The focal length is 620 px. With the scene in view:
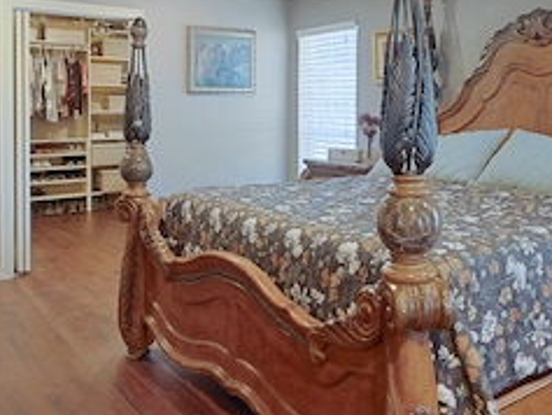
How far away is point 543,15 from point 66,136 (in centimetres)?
570

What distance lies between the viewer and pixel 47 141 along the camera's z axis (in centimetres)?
732

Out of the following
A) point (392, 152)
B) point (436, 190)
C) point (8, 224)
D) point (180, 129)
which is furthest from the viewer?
point (180, 129)

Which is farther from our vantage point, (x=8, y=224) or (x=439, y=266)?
(x=8, y=224)

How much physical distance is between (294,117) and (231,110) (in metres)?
0.66

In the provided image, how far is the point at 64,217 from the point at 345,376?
19.4ft

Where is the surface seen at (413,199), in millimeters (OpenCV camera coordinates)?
(366, -27, 1612)

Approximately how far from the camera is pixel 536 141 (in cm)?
333

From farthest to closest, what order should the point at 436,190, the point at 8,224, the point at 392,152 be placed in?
the point at 8,224 > the point at 436,190 > the point at 392,152

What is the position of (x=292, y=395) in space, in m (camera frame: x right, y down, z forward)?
(0.08, 0.63, 2.31)

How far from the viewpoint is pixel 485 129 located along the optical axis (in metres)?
4.03

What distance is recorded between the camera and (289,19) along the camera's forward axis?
620cm

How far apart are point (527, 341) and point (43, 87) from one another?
6.42 m

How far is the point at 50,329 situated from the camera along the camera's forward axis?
3859 mm

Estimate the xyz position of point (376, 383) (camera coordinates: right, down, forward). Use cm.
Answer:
(31, 50, 190)

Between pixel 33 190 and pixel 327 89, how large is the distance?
3.69 meters

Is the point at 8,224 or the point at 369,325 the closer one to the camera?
the point at 369,325

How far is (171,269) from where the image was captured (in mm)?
3032

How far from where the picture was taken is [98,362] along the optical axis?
3.38 meters

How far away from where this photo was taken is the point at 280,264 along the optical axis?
2.39 meters

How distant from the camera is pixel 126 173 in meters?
3.19

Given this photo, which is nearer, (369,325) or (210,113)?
(369,325)

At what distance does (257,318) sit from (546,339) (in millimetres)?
1036
